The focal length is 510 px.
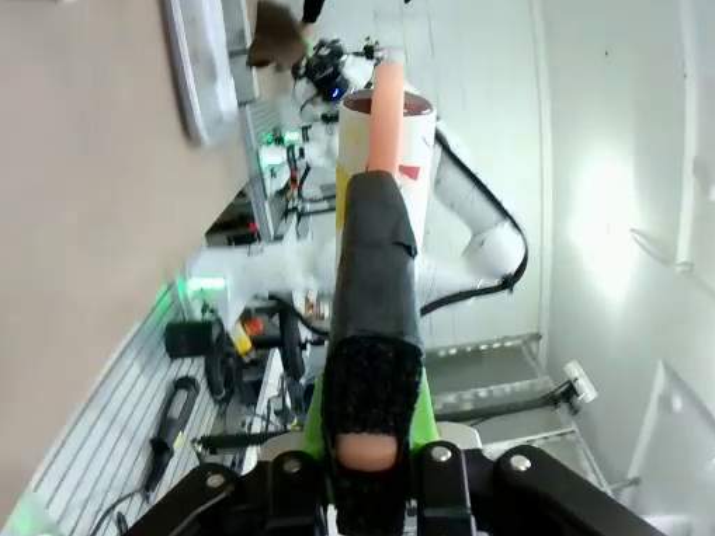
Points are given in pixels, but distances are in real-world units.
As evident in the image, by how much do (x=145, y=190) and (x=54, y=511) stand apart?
1.350ft

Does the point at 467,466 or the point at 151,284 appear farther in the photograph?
the point at 151,284

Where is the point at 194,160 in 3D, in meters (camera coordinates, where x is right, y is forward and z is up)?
(-0.266, 0.789, 0.177)

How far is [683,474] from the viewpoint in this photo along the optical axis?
2.374 meters

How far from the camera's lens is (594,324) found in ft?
11.841

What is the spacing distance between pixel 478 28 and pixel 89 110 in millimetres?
4197

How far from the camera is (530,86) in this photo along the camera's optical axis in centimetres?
405.6

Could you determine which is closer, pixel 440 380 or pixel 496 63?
pixel 496 63

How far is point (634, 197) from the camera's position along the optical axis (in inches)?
112.68

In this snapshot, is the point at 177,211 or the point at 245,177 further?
the point at 245,177

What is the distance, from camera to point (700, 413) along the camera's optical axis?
2.256m

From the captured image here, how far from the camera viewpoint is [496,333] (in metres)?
4.929

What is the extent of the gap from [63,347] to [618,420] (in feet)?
12.232

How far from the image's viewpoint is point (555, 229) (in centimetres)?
427.4

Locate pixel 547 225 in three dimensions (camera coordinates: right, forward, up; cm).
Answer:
(174.1, 442.7, 39.4)

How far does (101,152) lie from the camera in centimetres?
47.2

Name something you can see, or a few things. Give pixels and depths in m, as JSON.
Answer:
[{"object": "pink-handled white lint roller", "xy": [381, 135], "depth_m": 0.177}]

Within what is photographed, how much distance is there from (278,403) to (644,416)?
2.671m
